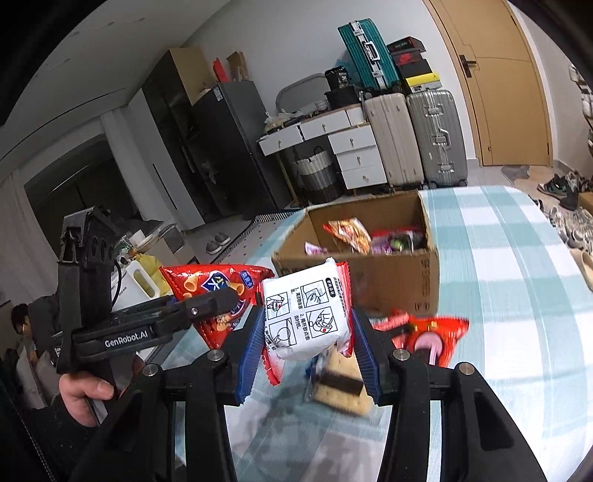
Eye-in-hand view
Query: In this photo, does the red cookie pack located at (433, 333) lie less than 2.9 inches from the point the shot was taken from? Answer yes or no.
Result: No
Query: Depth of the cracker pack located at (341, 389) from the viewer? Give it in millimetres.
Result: 190 millimetres
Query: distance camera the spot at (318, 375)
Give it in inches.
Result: 8.2 inches
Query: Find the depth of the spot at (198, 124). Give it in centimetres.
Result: 198.8 centimetres
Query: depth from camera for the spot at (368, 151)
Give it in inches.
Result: 62.5 inches
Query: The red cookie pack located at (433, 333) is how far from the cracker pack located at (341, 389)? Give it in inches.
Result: 4.0 inches
